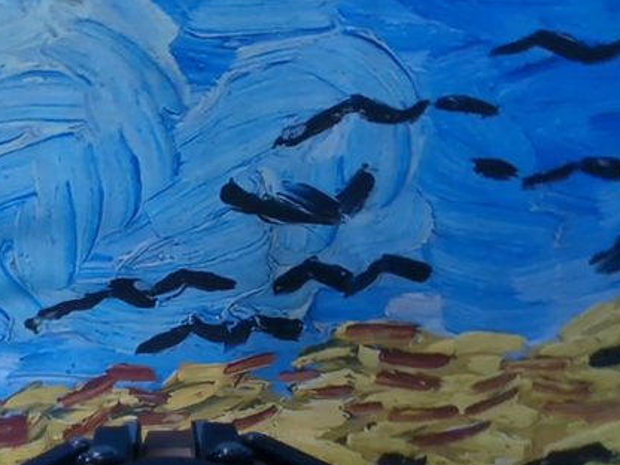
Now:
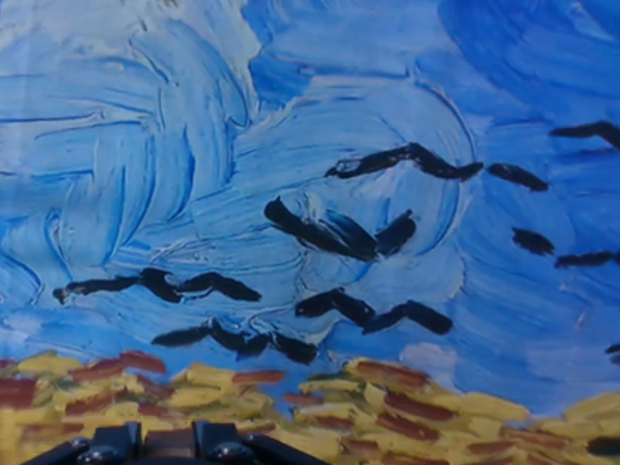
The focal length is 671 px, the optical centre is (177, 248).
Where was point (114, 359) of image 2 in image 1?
[101, 377]
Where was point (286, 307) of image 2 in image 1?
[263, 288]
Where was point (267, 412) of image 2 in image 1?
[266, 395]
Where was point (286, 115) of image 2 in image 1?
[220, 93]
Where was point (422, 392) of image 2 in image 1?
[415, 343]
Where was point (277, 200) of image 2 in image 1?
[231, 182]
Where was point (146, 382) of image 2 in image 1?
[139, 392]
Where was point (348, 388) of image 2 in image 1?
[341, 354]
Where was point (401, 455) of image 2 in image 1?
[407, 409]
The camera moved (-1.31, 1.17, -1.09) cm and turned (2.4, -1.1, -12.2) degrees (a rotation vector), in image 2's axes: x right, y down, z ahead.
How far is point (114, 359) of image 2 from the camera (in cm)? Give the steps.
Same point in image 1: (101, 377)
Lens distortion: small
Without the rotation = (101, 377) rotated by (-2.4, 1.1, 12.2) degrees = (85, 388)
Parallax in x = 85 − 114 = -29 px
Pixels from centre = 85 − 177 = -92 px
Depth = (focal length × move right − pixels from centre × move ahead) ÷ parallax = (671 × (-1.31) − (-92) × (-1.09)) ÷ (-29) = (-879.01 − 100.28) ÷ (-29) = -979.29 ÷ (-29) = 33.8 cm
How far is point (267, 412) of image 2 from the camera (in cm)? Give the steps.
Same point in image 1: (266, 395)
Lens distortion: small
Without the rotation = (266, 395) rotated by (-2.4, 1.1, 12.2) degrees = (244, 442)
Parallax in y = 442 − 412 = 30 px
Pixels from centre = 442 − 248 = 194 px
Depth = (focal length × move down − pixels from centre × move ahead) ÷ parallax = (671 × 1.17 − 194 × (-1.09)) ÷ 30 = (785.07 − (-211.46)) ÷ 30 = 996.53 ÷ 30 = 33.2 cm
